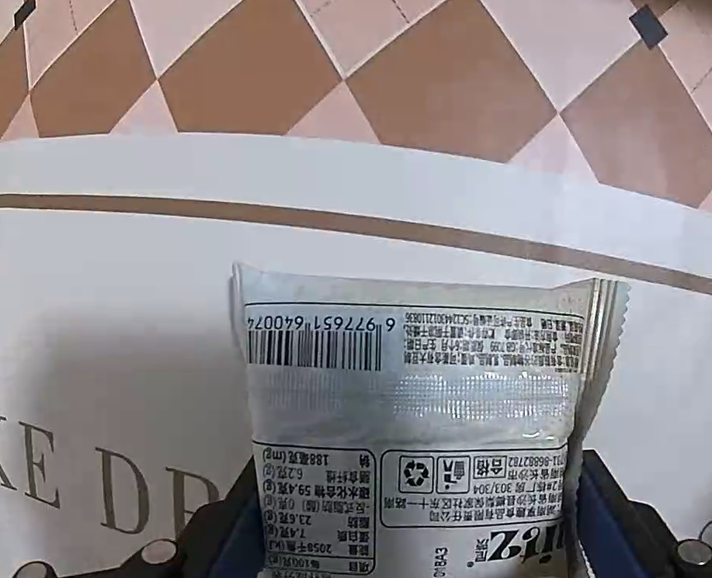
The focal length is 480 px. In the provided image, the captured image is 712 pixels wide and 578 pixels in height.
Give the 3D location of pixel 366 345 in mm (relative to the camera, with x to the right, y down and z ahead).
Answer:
(2, 11, 94)

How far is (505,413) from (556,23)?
4.76 inches

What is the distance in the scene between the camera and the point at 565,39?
12.7 centimetres

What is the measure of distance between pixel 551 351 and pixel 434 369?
2.6 centimetres

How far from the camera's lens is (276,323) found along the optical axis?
96 mm

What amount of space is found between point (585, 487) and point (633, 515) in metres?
0.018

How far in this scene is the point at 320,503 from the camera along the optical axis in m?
0.095

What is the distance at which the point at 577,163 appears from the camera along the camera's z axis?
125mm

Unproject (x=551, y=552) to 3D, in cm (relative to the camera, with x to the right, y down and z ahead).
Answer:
(4.5, 6.3, 9.5)

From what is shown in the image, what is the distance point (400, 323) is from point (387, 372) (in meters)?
0.010

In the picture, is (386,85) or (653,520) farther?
(386,85)

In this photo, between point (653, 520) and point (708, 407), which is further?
point (708, 407)

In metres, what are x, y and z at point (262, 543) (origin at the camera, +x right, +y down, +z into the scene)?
(-0.022, 0.055, 0.094)

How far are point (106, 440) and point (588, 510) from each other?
0.457ft

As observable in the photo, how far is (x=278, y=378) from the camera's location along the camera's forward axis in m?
0.096

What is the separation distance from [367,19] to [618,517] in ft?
0.484

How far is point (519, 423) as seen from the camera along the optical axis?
0.310 ft

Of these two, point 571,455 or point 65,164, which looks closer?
point 571,455

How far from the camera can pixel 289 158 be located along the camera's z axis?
0.428 ft

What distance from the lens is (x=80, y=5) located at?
5.57 inches

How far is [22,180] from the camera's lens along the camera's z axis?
13.8 centimetres
